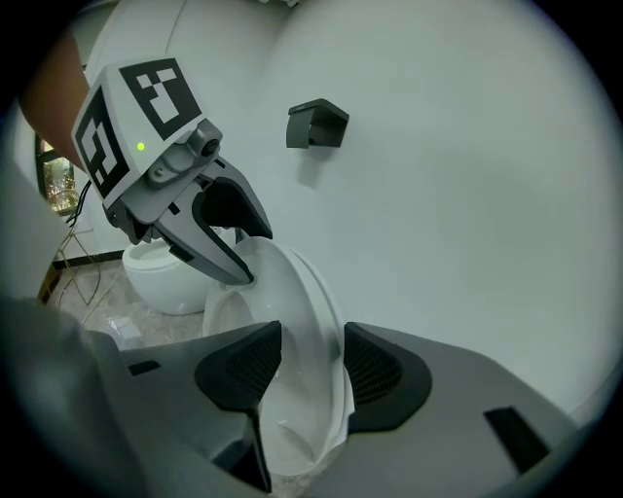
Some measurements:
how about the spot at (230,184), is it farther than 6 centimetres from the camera Yes.
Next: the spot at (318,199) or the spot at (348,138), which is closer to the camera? The spot at (348,138).
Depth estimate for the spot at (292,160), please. About 53.6 centimetres.
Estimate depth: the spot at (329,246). About 44.2 centimetres.
